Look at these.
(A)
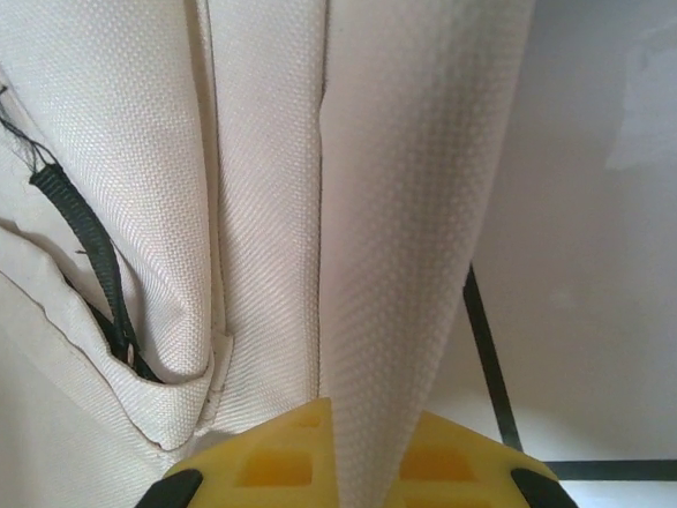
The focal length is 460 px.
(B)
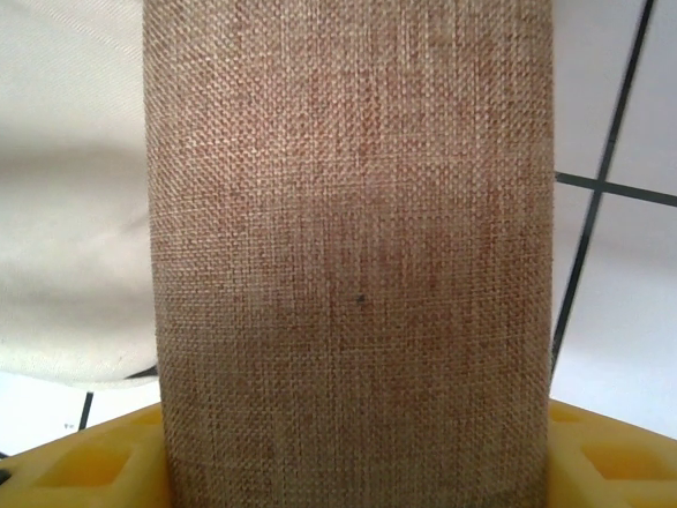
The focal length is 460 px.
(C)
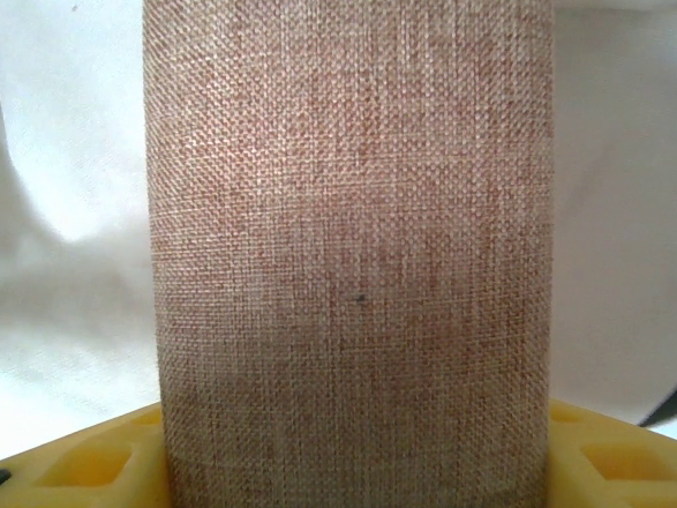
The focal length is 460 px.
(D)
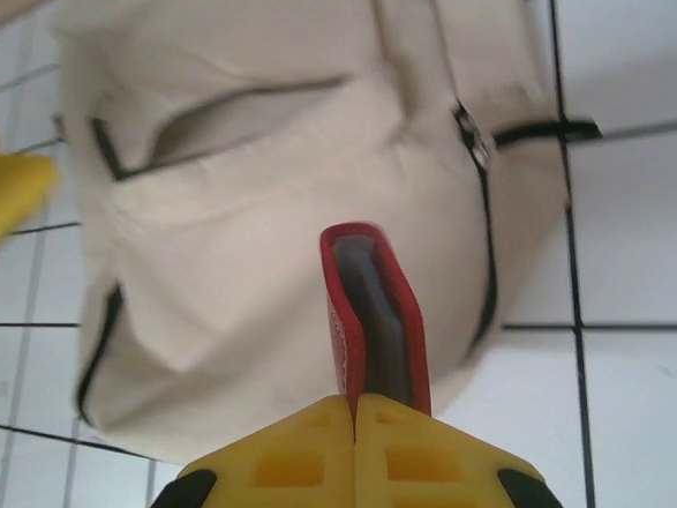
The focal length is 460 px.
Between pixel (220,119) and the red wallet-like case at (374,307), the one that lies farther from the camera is pixel (220,119).
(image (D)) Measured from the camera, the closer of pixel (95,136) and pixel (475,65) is pixel (475,65).
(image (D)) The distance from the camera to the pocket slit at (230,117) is 29.3 cm.
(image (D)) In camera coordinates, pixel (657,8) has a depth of 23.9 cm.
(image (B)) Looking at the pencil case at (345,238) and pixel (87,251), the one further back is pixel (87,251).
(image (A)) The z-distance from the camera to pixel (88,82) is 8.9 cm.
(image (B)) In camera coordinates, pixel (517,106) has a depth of 6.1 cm.
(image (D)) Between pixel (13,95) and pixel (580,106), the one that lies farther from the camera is pixel (13,95).
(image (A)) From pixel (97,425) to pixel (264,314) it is 8.1 cm.
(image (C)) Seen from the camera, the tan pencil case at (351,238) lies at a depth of 6.0 cm.
